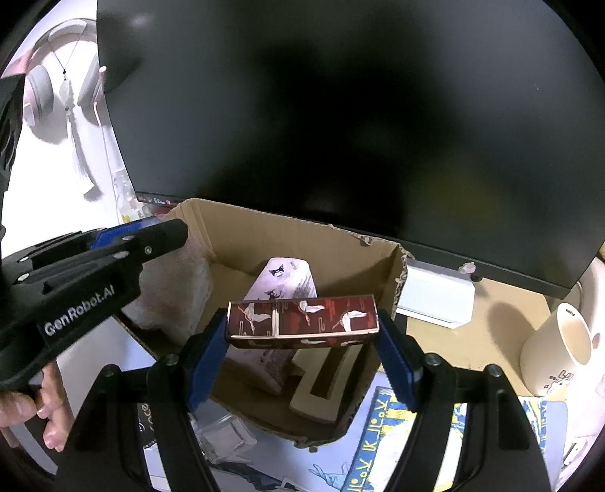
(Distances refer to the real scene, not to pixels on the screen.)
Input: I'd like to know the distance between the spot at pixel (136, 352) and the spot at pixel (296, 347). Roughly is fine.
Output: Around 22 centimeters, point to point.
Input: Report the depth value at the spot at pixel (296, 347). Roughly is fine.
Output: About 11 centimeters.
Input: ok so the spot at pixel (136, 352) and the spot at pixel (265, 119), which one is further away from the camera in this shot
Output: That would be the spot at pixel (136, 352).
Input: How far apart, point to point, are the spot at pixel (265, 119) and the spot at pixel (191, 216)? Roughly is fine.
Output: ~15 centimeters
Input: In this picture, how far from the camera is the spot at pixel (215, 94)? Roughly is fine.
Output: Roughly 15 centimeters from the viewpoint.
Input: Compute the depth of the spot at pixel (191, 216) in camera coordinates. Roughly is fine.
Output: That's 25 centimeters.
